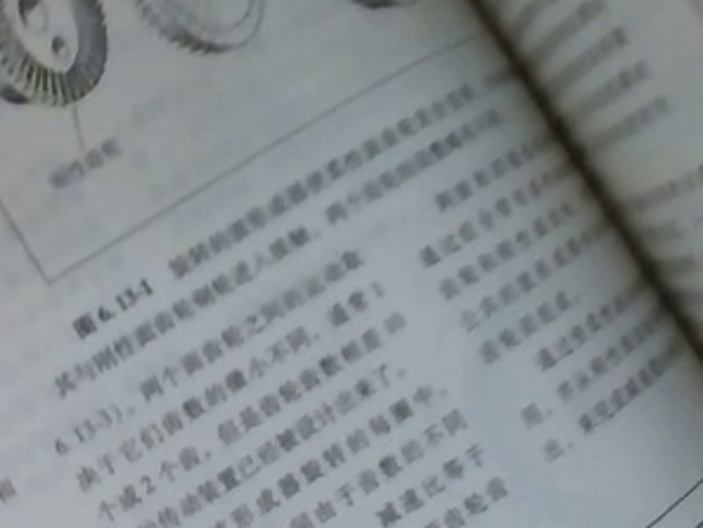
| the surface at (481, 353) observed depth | 21 centimeters |
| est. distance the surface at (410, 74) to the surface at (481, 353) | 5 centimeters |
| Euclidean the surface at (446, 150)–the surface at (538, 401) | 4 centimeters |
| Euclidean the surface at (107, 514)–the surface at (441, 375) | 5 centimeters |
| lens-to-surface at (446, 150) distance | 22 centimeters |
